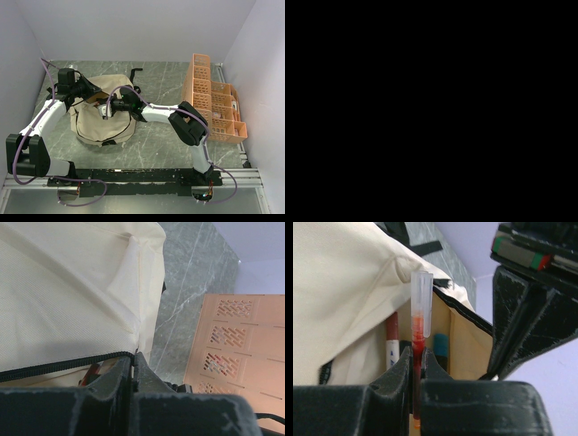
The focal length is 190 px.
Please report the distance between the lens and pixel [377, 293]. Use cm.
Approximately 17.2 cm.
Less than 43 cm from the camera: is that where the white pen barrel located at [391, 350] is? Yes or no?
Yes.
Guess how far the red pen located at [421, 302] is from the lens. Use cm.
Approximately 12.6 cm.
